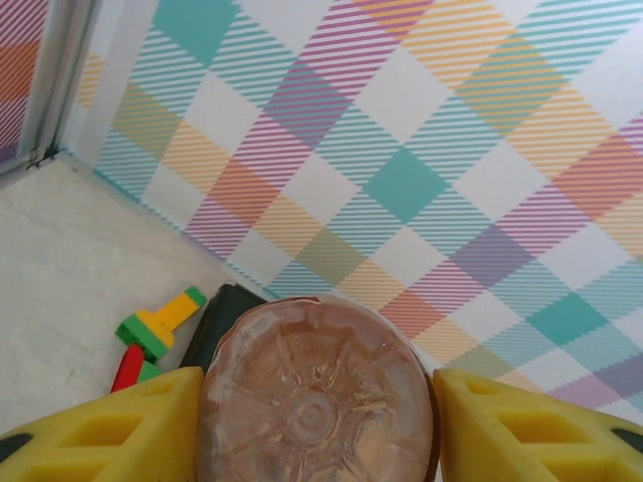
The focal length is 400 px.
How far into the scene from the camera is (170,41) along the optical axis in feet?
1.666

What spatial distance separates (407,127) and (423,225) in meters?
0.151

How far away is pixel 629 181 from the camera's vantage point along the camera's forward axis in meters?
0.489

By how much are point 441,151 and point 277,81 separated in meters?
0.232

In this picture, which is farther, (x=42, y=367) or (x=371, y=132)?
(x=371, y=132)

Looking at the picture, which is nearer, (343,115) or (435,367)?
(343,115)

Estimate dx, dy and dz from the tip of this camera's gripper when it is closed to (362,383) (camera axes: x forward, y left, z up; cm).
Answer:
(-0.7, -0.9, 0.5)

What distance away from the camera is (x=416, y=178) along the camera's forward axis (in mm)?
545

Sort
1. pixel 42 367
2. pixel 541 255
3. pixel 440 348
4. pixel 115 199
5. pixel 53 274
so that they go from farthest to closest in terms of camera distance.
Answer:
pixel 440 348
pixel 115 199
pixel 541 255
pixel 53 274
pixel 42 367

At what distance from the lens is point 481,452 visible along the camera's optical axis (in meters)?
0.064

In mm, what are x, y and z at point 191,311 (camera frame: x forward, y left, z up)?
(538, 170, -95)

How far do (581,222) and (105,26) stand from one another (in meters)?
0.687

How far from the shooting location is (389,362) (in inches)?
3.43

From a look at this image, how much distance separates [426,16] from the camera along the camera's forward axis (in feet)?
1.430

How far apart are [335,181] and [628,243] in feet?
1.352

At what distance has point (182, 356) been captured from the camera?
52.5 cm

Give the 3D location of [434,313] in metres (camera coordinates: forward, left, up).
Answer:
(0.674, -0.203, -0.122)

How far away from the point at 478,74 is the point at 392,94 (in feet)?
0.332

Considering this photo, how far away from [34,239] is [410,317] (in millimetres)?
575

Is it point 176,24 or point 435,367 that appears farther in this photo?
point 435,367

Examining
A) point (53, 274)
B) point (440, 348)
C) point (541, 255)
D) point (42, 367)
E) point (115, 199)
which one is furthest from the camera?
point (440, 348)

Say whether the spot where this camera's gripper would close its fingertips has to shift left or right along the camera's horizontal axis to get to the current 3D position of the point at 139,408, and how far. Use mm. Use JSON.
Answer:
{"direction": "left", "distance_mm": 33}

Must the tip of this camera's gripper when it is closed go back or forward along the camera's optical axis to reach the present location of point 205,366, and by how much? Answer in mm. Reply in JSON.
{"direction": "forward", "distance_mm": 376}

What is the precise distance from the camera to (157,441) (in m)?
0.063

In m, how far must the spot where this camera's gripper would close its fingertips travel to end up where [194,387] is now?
0.029

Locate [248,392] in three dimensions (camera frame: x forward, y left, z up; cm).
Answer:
(8.5, 1.4, -3.2)

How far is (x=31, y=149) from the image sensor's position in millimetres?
608
